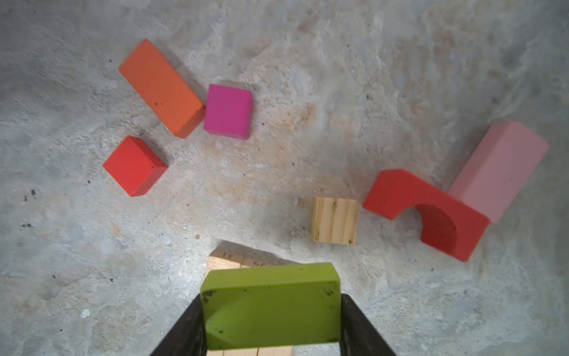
- For my lab report, what is the width of the small tan cube seen at <335, 214>? Measure in centimetres.
- Maybe 3.1 cm.
- Along the viewing direction, how far away is the small tan cube seen at <335, 214>? Measure in centimetres.
- It's roughly 14.0 cm from the lens.
- how far is the pink brick seen at <230, 101> from the small tan cube seen at <335, 214> in real life
Measure in centimetres.
- They're about 10.4 cm apart.
- narrower than 2 cm, the pink brick seen at <230, 101>?
- No
- Camera-to-red arch seen at <455, 225> range? Measure in centimetres.
- Maybe 12.1 cm.
